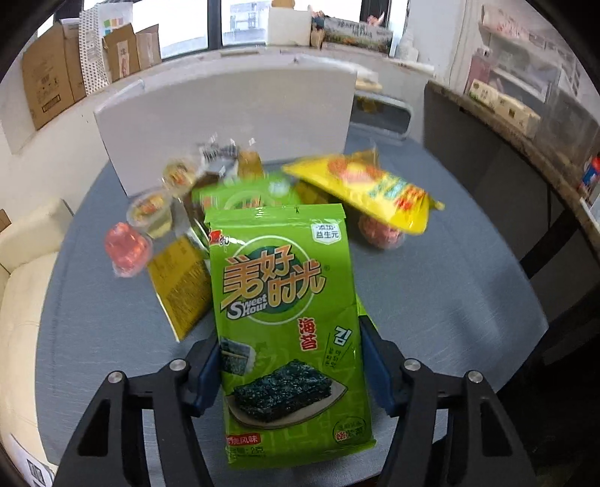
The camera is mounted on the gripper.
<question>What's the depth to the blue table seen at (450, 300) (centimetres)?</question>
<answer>Maybe 16.3 cm.</answer>
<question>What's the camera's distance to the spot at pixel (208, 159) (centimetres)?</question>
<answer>That's 19.9 cm.</answer>
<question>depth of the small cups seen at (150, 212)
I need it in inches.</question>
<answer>Roughly 6.6 in from the viewpoint.</answer>
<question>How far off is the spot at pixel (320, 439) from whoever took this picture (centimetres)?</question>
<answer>8.1 cm.</answer>
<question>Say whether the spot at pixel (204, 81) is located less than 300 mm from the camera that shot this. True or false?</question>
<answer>true</answer>
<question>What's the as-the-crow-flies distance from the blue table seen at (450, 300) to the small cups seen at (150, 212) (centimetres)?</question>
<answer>My estimate is 26.8 cm.</answer>
